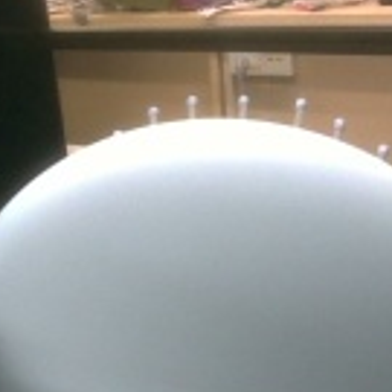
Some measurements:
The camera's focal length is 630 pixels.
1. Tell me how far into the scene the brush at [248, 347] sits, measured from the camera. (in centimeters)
About 7.2 centimeters
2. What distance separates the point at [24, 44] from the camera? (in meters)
About 1.326 meters
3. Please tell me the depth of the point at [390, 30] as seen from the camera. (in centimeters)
About 100.4 centimeters
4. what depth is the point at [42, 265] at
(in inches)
About 3.0 inches
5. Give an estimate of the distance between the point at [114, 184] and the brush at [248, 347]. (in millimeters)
About 25 millimeters
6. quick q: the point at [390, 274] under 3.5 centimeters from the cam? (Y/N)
N
